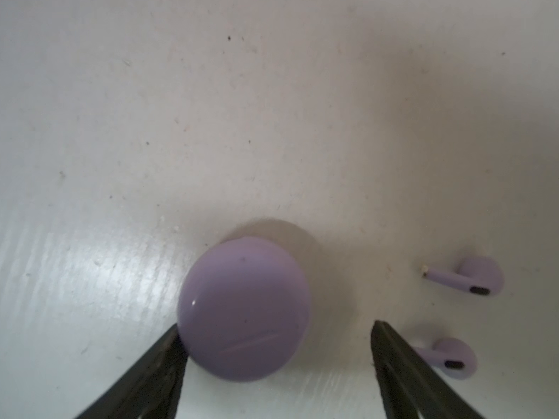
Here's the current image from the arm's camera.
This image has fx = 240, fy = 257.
Q1. I need to know whether the earbuds located at (467,277) is less than 1 inch from the hand's fingertips.
A1. no

Q2. Please tell me the depth of the shut lavender case as seen from the camera. Measure in inches. Number only.
A2. 3.2

